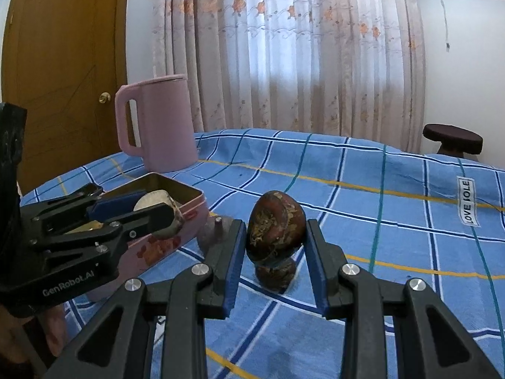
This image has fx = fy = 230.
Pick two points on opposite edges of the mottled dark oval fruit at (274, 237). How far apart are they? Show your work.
True size ~ 4.1 cm
Edge pixels: (270, 268), (282, 192)
Apparent size = sqrt((282 - 270)**2 + (268 - 192)**2) = 77 px
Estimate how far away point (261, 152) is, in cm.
47.6
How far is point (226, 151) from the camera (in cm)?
52.0
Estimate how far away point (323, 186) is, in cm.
37.4
